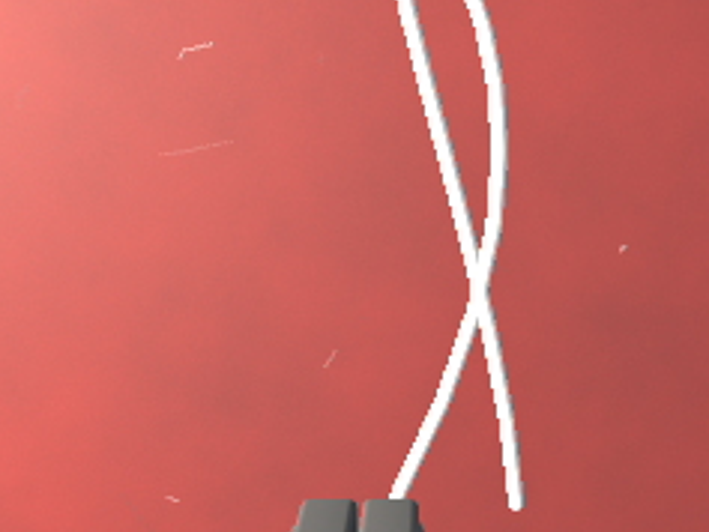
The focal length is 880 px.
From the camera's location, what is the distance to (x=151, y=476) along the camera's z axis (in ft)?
0.79

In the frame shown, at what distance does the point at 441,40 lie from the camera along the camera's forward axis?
0.691 feet

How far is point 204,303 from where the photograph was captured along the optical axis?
22.8cm

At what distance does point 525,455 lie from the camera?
9.14 inches

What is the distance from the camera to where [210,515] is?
9.48 inches

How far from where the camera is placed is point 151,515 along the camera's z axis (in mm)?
242

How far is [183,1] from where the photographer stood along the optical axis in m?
0.21

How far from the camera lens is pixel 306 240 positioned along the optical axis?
0.22 m
